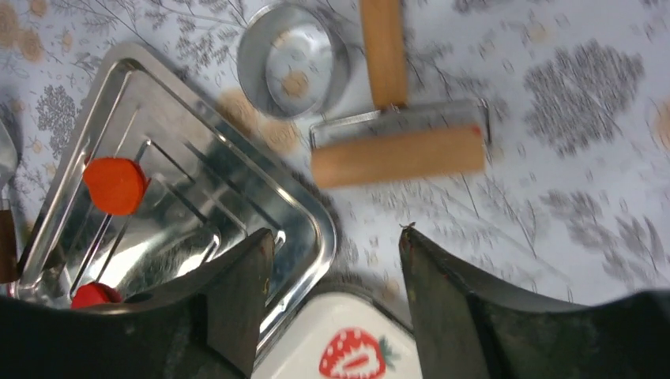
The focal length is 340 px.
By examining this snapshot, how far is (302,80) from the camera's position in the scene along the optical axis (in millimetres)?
248

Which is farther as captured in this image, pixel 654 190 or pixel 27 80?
pixel 27 80

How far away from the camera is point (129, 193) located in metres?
0.31

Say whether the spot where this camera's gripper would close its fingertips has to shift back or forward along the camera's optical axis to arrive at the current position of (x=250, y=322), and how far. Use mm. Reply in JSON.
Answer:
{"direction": "back", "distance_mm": 42}

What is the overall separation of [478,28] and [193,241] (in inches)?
10.83

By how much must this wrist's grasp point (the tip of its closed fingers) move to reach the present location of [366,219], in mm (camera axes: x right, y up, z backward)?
(22, -1, -100)

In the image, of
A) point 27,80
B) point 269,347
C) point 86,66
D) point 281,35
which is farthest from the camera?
point 27,80

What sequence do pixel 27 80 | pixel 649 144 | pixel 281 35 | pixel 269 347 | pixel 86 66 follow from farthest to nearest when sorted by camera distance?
1. pixel 27 80
2. pixel 86 66
3. pixel 269 347
4. pixel 281 35
5. pixel 649 144

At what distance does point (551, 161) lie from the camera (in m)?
0.21

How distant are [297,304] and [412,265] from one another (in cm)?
17.6

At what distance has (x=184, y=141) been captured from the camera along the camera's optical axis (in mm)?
289

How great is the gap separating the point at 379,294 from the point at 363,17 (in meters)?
0.19

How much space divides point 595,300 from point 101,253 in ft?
1.39

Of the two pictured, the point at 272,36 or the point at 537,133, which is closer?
the point at 537,133

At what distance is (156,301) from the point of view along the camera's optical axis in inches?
2.79

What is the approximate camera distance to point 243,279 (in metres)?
0.10

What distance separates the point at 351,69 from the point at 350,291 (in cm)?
15.9

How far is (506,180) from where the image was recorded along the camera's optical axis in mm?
215

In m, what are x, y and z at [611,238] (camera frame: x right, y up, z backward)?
(0.163, -0.027, -0.202)

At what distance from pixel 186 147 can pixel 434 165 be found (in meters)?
0.21

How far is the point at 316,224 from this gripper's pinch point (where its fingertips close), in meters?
0.11

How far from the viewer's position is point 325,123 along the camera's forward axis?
247 mm

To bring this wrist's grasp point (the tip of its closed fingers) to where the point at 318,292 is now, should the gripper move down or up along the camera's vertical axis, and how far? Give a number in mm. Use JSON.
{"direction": "down", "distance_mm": 59}

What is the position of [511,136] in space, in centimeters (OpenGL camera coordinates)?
(10.7, 3.5, -21.0)

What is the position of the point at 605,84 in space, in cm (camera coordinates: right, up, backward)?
(15.1, 6.1, -19.1)

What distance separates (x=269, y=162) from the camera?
260 millimetres

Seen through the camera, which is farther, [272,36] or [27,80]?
[27,80]
